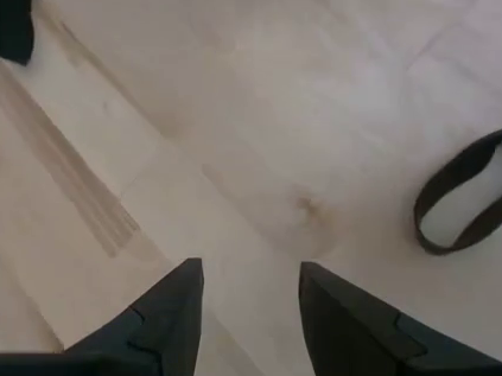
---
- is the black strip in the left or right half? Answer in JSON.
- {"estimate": "right"}
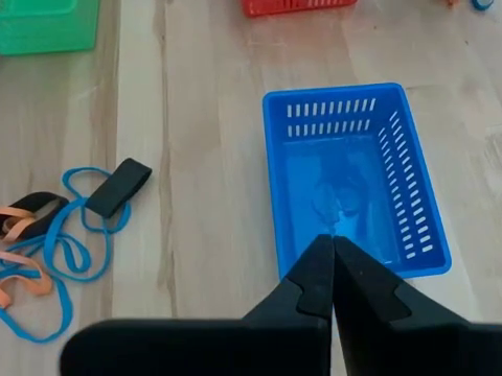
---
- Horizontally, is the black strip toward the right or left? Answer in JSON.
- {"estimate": "left"}
